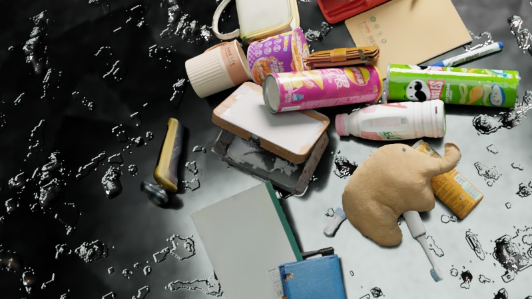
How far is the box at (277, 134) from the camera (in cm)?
107.6
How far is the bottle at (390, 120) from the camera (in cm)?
110.5
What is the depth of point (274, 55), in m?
1.111
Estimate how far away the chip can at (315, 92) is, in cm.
109.0
